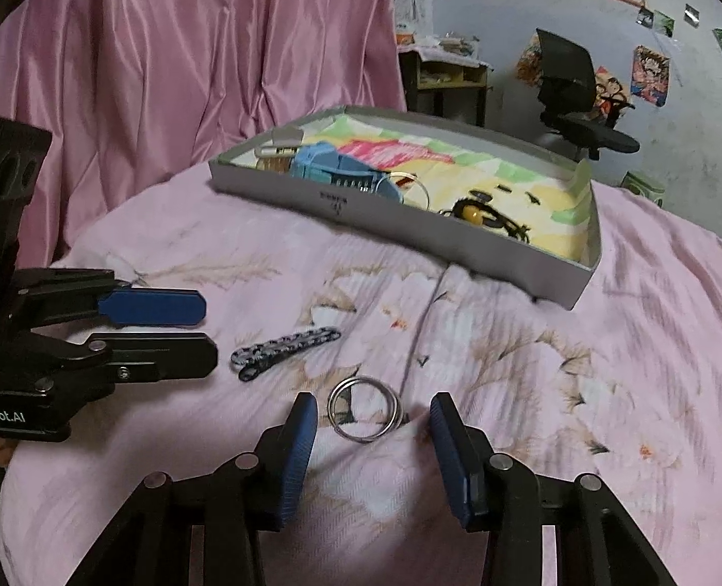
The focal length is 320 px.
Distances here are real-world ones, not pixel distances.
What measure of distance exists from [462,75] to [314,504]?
159.9cm

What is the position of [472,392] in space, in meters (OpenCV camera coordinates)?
(0.046, 0.041, 0.121)

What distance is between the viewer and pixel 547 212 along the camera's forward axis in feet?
0.832

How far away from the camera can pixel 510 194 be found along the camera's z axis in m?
0.274

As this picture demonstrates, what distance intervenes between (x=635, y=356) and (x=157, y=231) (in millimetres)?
359

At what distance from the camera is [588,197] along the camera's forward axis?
0.238 meters

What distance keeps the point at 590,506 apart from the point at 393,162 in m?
0.327

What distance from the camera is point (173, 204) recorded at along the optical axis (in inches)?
10.58

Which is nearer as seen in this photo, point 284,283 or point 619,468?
point 619,468

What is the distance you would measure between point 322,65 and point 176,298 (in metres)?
0.967

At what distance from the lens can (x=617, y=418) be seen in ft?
0.340

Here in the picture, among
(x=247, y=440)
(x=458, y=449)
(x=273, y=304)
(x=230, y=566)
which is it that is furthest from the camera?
(x=273, y=304)

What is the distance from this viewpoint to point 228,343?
0.491 ft

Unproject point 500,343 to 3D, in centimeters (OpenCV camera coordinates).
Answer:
(6.4, 2.2, 13.4)

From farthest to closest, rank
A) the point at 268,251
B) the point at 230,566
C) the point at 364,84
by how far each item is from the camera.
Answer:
the point at 364,84 > the point at 268,251 > the point at 230,566

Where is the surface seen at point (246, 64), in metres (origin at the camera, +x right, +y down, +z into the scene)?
(-0.324, -0.652, 0.680)

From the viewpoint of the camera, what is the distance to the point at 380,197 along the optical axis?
197 mm

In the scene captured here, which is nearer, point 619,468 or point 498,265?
point 619,468

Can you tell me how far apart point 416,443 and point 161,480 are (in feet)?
0.273

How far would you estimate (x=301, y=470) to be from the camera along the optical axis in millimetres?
83

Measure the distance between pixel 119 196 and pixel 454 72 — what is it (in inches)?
54.04

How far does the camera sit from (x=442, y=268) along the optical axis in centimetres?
19.0
